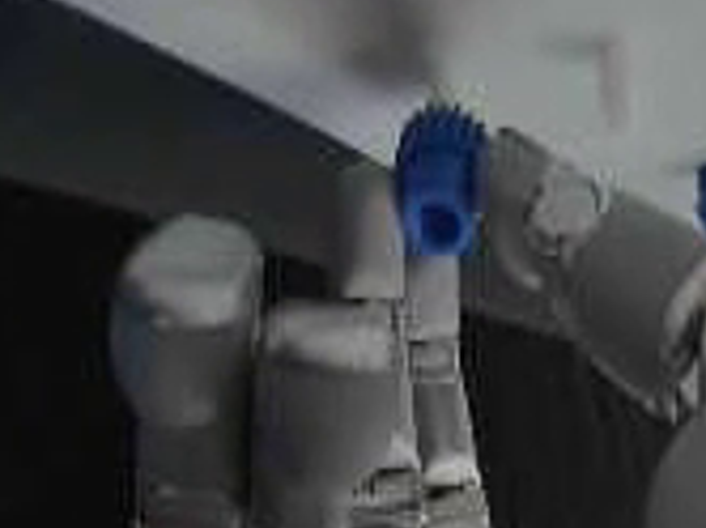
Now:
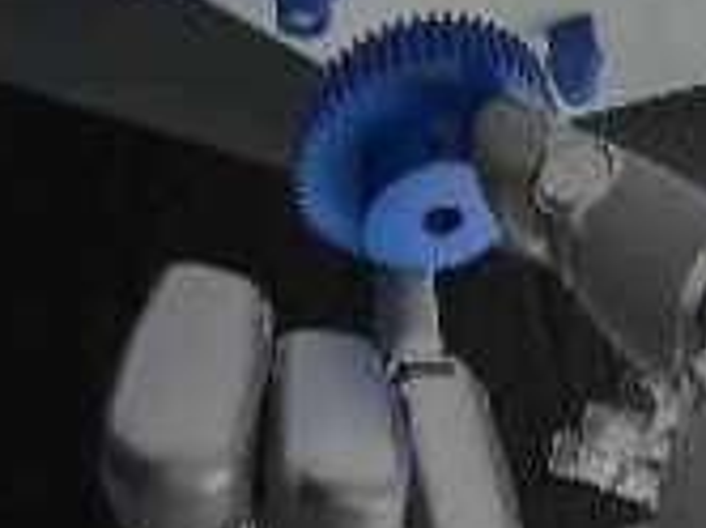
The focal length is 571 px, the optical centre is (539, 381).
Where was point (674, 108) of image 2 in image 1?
out of view
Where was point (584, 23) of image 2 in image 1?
out of view
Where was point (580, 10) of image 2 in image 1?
out of view
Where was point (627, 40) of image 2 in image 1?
out of view
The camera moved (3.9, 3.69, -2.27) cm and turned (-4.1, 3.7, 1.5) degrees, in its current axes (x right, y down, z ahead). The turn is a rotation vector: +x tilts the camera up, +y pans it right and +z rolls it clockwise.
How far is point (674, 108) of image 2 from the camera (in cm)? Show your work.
Same point in image 1: out of view, so can't triangulate
Estimated depth ≈ 28.8 cm
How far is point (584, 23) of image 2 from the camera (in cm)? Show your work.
Same point in image 1: out of view, so can't triangulate
Estimated depth ≈ 19.4 cm
